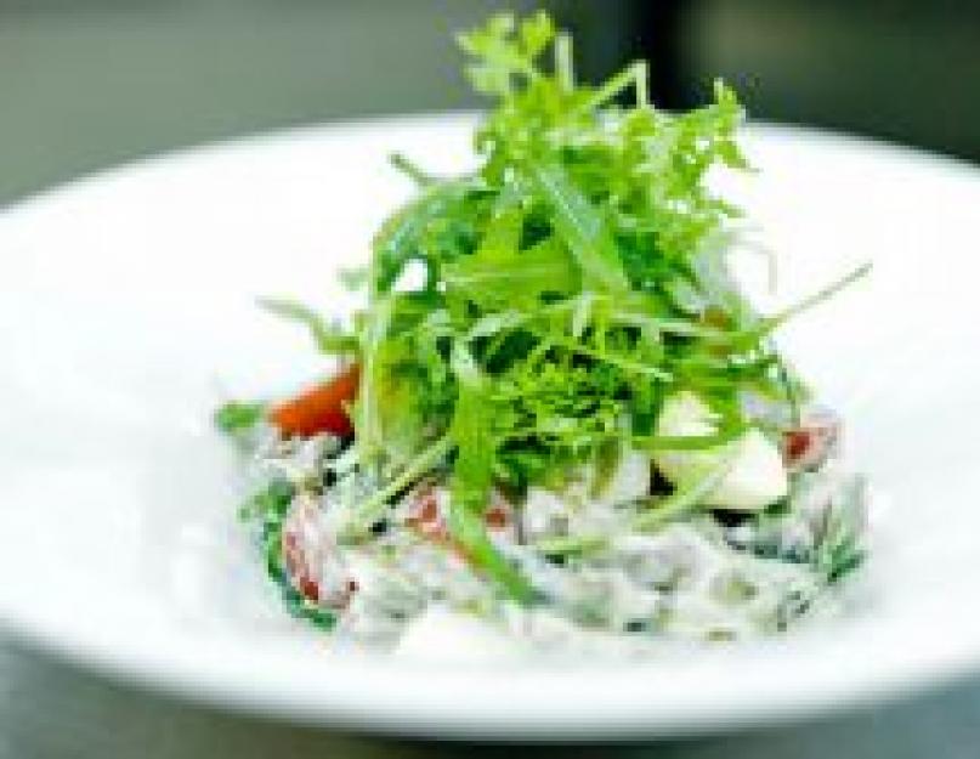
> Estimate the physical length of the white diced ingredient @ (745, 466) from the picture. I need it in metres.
It's 0.027 m long.
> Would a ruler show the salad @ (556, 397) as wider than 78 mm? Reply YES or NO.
YES
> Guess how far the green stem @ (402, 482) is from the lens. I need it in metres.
About 0.568 m.
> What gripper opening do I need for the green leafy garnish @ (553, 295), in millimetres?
It measures about 97 mm.
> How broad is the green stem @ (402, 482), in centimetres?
Close to 0.3 cm.
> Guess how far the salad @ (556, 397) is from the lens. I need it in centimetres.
Roughly 55.7 cm.
